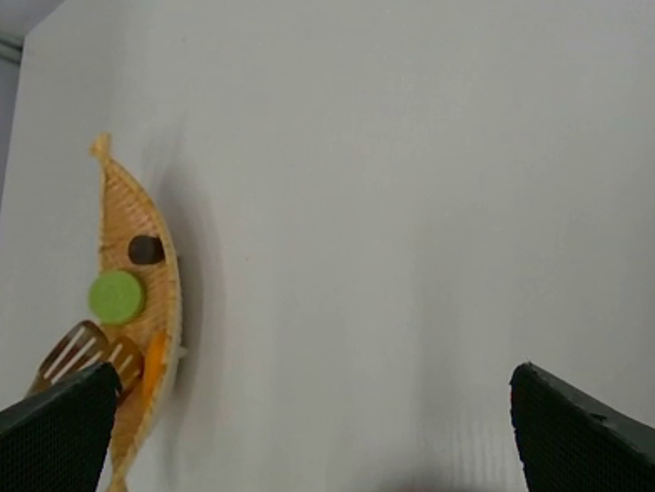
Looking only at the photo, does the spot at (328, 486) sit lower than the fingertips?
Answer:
Yes.
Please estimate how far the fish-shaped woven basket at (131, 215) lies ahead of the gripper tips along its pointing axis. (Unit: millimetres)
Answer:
304 mm ahead.
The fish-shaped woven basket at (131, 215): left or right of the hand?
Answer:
My answer: left.
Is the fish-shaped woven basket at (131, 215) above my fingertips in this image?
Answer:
Yes.
